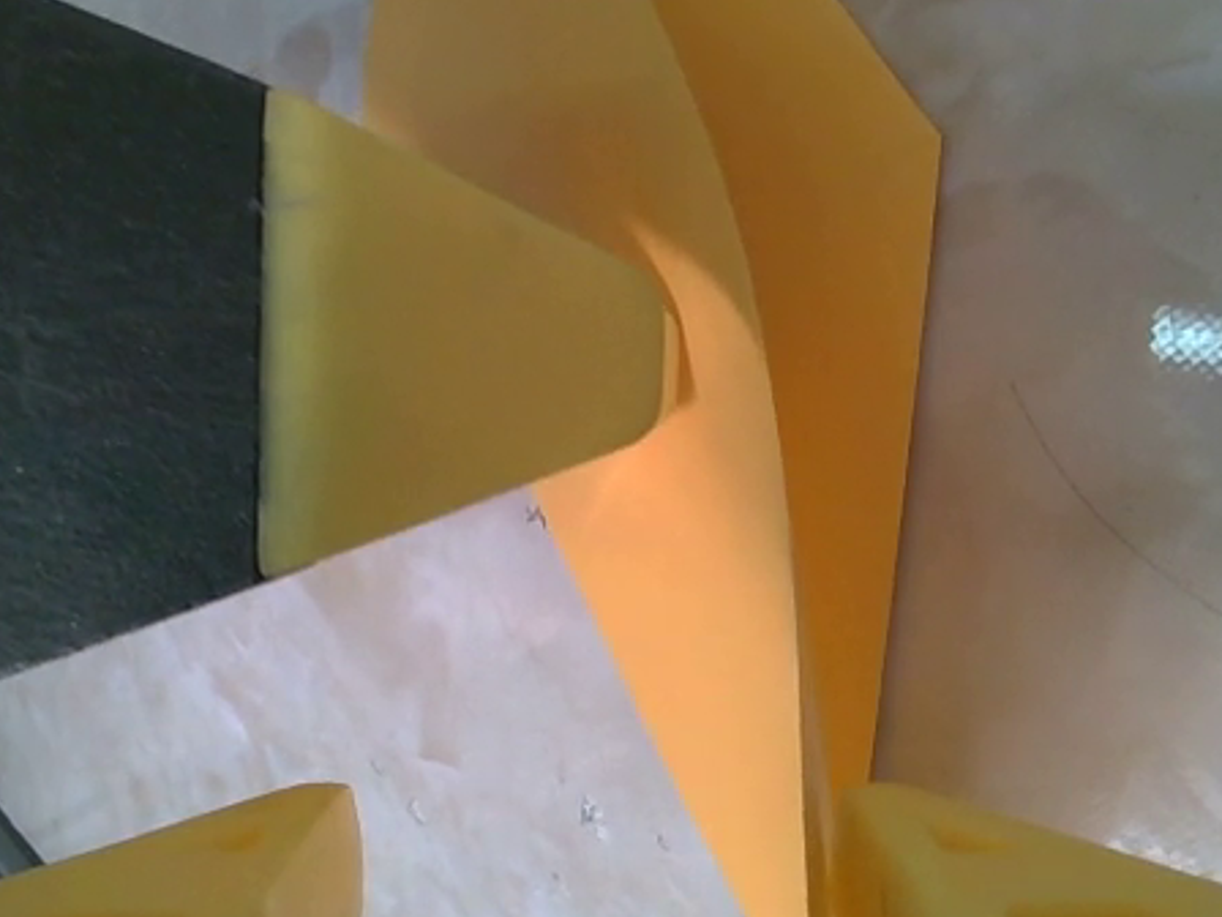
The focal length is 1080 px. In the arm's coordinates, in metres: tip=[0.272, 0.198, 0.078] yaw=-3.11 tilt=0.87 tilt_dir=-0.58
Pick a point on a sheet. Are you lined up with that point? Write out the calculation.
Sheet: pixel (797, 309)
Going straight down, the gripper lands at: (958, 690)
Gap right in the picture ≈ -0.020 m
Gap up in the picture ≈ 0.052 m
Picture right, in the arm's axes = (cos(yaw), sin(yaw)) = (cos(-3.11), sin(-3.11)) = (-1.000, -0.032)
Picture up, in the arm's axes = (-sin(yaw), cos(yaw)) = (0.032, -1.000)
Move = gap right * picture right + gap up * picture up = -0.020 * (-1.000, -0.032) + 0.052 * (0.032, -1.000) = (0.022, -0.051) m
New position = tip + move = (0.272, 0.198) + (0.022, -0.051) = (0.294, 0.147) m
Length of the move = sqrt(0.022^2 + (-0.051)^2) = 0.056 m
Lined up (within 0.02 m)? 0.056 >= 0.02, so no
